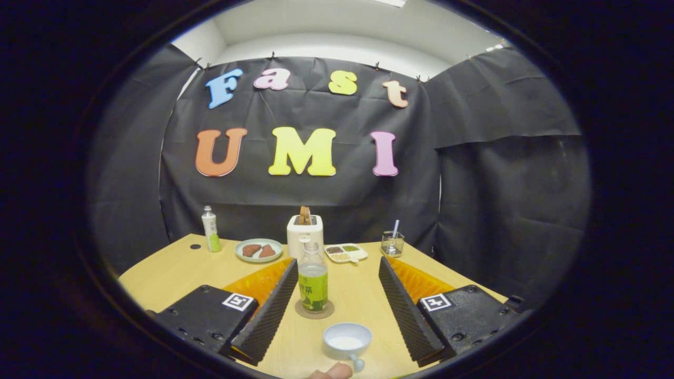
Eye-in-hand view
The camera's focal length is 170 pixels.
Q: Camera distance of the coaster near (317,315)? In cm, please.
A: 27.6 centimeters
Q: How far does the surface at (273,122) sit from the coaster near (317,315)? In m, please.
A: 0.949 meters
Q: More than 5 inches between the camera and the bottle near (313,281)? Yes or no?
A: yes
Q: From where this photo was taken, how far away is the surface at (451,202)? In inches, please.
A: 36.0 inches
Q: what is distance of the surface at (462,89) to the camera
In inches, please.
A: 25.9 inches
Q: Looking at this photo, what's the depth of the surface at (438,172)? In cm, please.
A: 100.2 centimeters
